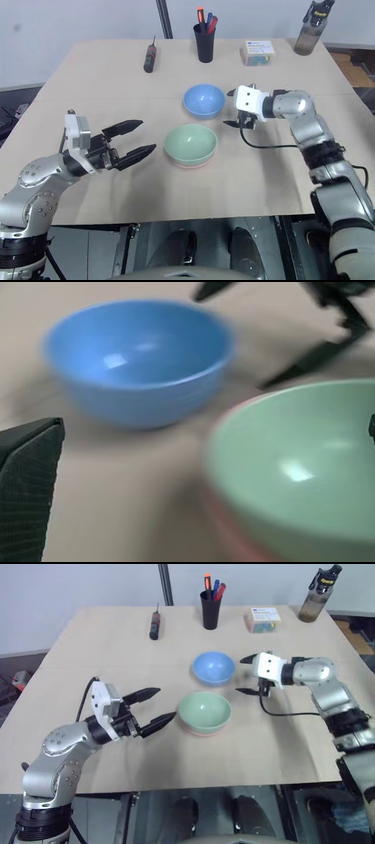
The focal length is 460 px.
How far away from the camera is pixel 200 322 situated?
0.365 m

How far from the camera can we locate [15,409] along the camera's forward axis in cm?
36.5

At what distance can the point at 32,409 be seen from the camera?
14.29 inches

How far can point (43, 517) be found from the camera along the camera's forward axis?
0.291 feet

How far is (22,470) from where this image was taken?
0.077 metres

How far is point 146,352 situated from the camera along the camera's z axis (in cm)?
39.3

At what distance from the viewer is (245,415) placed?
0.257 meters

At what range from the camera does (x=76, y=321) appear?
37.1 centimetres
